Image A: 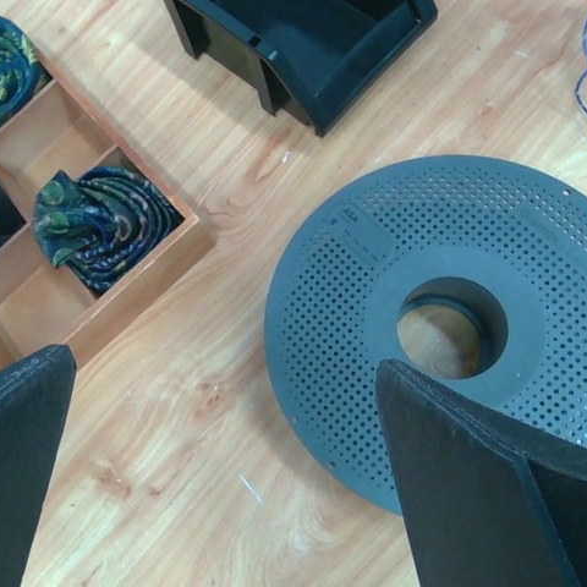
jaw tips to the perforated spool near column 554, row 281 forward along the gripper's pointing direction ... 0.101 m
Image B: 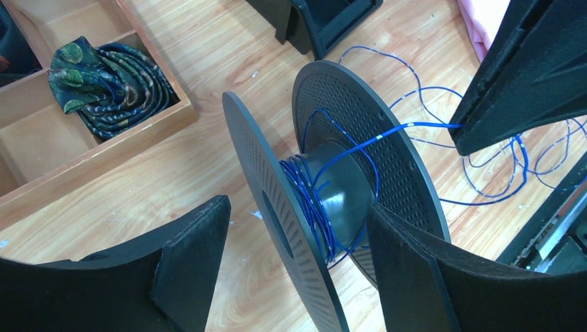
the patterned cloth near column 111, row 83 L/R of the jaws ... left
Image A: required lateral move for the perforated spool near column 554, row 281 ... right
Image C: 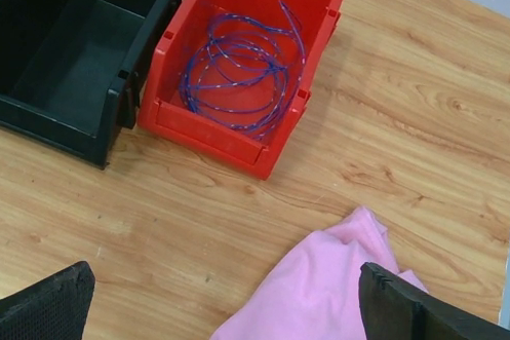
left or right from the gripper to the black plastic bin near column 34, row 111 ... left
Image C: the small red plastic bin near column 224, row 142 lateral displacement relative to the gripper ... left by 0.012 m
